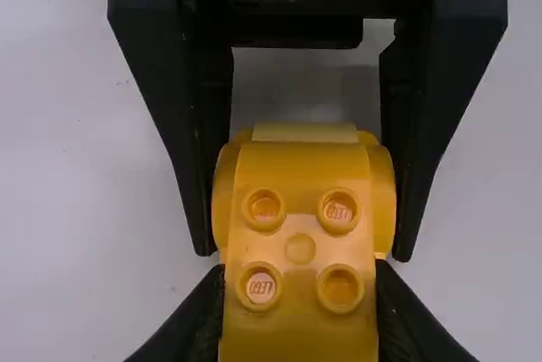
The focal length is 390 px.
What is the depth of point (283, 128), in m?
0.116
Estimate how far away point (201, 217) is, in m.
0.119
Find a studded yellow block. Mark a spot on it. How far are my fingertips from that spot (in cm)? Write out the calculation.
Where the fingertips would meet: at (300, 284), depth ≈ 9.5 cm
Studded yellow block: at (304, 204), depth ≈ 9.0 cm
Ahead = object depth - fingertip depth = 9.0 - 9.5 = -0.5 cm
Right of the fingertips ≈ 0.1 cm
Down from the fingertips ≈ -2.0 cm
Total distance = sqrt(ahead^2 + right^2 + down^2) = sqrt((-0.5)^2 + 0.1^2 + (-2.0)^2) = 2.1 cm
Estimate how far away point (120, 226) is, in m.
0.144
